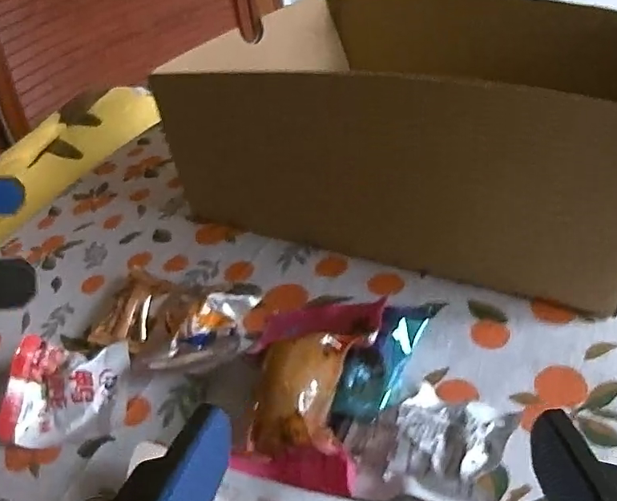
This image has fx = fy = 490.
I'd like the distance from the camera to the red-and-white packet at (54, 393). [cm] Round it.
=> 24 cm
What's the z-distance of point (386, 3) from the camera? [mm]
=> 415 mm
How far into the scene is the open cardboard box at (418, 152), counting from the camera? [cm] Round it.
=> 23 cm
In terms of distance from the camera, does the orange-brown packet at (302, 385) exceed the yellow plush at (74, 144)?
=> nope
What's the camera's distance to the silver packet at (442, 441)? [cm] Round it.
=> 18 cm
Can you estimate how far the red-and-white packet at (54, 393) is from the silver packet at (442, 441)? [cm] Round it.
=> 21 cm
